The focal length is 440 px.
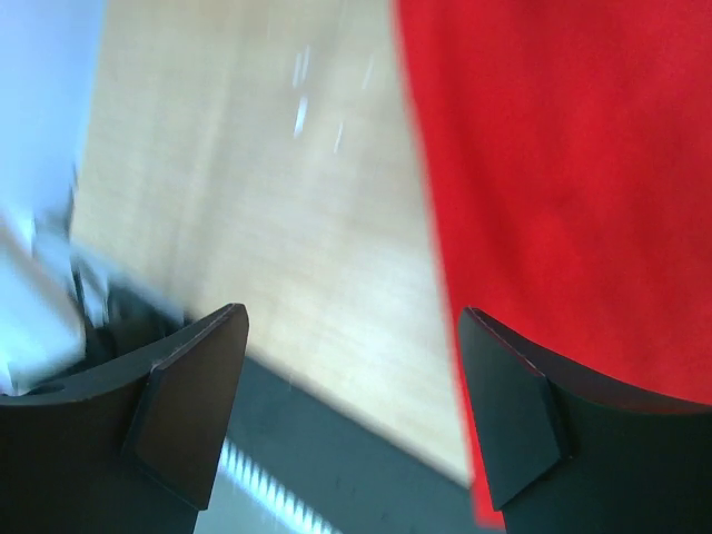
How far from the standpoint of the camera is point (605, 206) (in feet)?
0.864

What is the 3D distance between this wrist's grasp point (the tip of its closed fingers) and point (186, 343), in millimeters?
58

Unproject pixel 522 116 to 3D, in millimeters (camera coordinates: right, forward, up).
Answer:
(109, 286, 99)

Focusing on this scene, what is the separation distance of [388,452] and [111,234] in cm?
42.2

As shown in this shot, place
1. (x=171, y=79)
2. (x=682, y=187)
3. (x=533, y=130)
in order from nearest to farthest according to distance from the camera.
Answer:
(x=682, y=187)
(x=533, y=130)
(x=171, y=79)

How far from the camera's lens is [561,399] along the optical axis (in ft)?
0.254

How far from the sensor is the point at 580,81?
26.8 centimetres

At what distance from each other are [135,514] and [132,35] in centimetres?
57.0

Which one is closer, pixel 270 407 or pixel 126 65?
pixel 270 407

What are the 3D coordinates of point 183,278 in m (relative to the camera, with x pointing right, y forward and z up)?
(-0.188, 0.466, -0.013)

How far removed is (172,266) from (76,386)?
1.394ft

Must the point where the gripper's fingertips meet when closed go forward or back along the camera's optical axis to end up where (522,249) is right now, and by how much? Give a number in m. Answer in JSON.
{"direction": "forward", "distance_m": 0.138}

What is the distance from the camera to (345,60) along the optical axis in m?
0.357

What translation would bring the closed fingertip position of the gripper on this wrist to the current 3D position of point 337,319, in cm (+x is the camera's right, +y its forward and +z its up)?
(-1.4, 21.8, -2.7)

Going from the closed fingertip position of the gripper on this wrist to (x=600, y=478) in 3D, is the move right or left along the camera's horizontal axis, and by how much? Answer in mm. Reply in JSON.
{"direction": "right", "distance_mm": 39}

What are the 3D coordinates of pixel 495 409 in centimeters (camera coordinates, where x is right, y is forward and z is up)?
(3.6, 11.3, -3.7)

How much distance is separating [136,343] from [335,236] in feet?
0.774

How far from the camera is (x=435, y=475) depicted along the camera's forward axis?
326 millimetres

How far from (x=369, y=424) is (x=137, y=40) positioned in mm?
492

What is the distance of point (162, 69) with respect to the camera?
475 millimetres

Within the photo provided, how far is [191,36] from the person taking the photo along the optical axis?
1.476 feet

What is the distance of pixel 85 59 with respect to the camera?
1.821ft

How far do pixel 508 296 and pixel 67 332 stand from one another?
12.70 inches

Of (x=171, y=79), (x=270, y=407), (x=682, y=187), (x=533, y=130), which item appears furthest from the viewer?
(x=171, y=79)

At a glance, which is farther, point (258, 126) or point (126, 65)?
point (126, 65)

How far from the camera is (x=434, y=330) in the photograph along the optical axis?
0.324 meters
